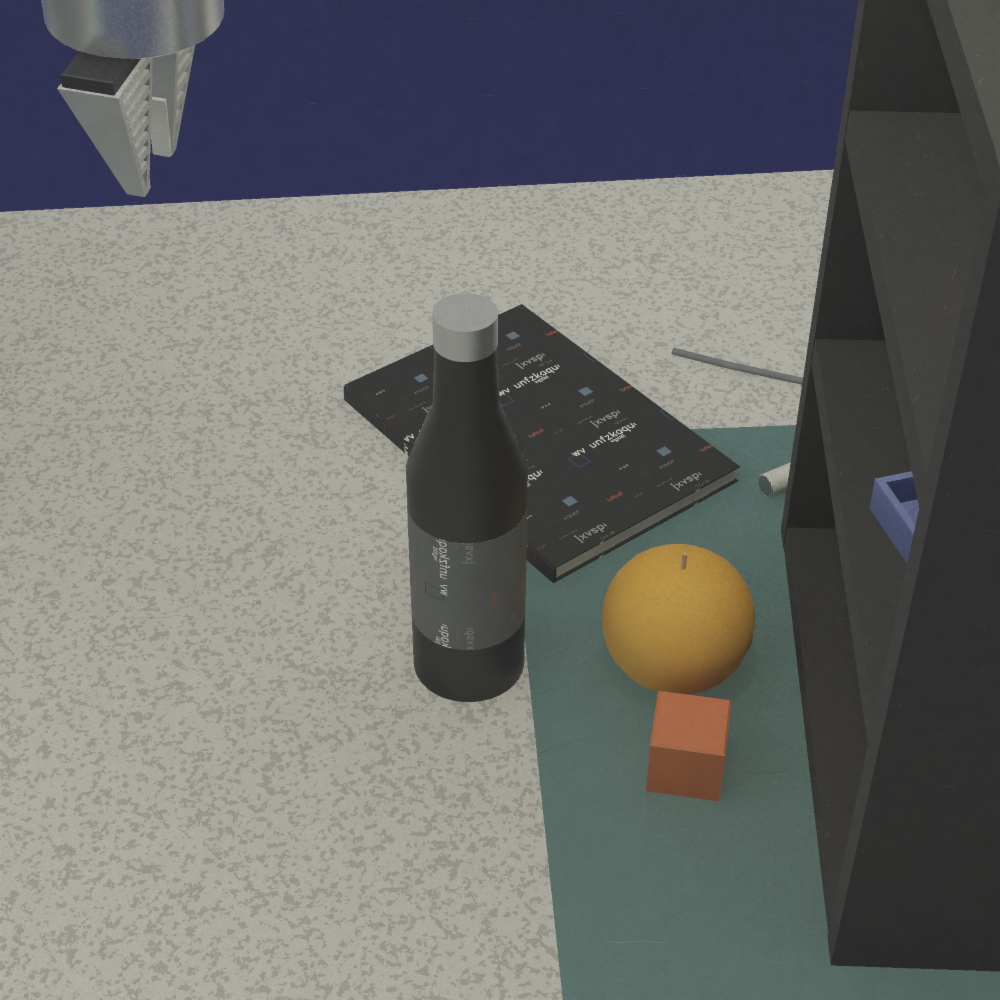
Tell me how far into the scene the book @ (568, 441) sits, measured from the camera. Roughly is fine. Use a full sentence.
The depth at the book @ (568, 441) is 1088 mm.

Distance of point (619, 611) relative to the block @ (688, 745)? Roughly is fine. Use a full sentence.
The direct distance between the block @ (688, 745) and point (619, 611) works out to 82 mm.

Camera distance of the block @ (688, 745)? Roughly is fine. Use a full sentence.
The range from the camera to the block @ (688, 745) is 876 mm.

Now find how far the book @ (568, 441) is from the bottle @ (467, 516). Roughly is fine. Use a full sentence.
The vector from the bottle @ (467, 516) to the book @ (568, 441) has a length of 241 mm.

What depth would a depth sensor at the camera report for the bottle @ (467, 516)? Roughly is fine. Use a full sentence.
Along the camera's viewing axis, the bottle @ (467, 516) is 858 mm out.

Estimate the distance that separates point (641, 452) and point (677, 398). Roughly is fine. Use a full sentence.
The Euclidean distance from point (641, 452) to point (677, 398) measures 75 mm.

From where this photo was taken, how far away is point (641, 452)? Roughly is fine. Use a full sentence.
In camera coordinates, point (641, 452) has a depth of 1081 mm.

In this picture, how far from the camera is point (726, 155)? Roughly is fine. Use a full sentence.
The depth at point (726, 155) is 2930 mm.

